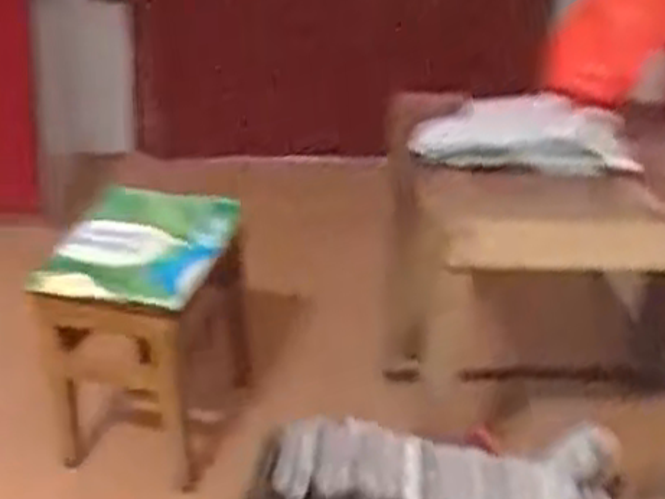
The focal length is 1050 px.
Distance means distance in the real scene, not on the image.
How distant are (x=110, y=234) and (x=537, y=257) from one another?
63.9 centimetres

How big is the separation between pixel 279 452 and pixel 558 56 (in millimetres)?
738

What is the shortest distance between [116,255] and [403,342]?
544 millimetres

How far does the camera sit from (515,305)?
1807 mm

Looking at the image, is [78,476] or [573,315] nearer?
[78,476]

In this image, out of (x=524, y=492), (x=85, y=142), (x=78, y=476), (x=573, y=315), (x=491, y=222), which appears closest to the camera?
(x=524, y=492)

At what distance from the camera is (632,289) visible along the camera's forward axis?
5.780ft

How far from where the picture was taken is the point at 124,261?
1615 mm

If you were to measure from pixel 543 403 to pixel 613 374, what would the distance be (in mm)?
140

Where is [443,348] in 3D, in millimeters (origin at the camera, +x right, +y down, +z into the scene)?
(197, 175, 1866)

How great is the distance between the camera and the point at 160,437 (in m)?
1.762

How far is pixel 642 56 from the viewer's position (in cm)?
158.7

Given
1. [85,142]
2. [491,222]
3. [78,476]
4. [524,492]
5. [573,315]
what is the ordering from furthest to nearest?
[85,142] > [573,315] > [78,476] > [491,222] > [524,492]

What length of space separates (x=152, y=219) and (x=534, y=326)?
68.6 centimetres

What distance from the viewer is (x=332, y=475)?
4.169 feet

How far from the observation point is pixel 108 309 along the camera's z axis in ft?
4.858

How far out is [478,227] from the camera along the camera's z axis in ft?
4.837

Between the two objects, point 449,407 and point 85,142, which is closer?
point 449,407

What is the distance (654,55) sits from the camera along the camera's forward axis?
62.23 inches

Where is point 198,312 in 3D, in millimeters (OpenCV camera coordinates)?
(-218, 102, 1701)

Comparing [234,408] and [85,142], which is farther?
[85,142]

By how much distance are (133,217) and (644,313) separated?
0.866 metres

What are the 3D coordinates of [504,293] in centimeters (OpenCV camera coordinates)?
(29.3, 7.5, 179.7)
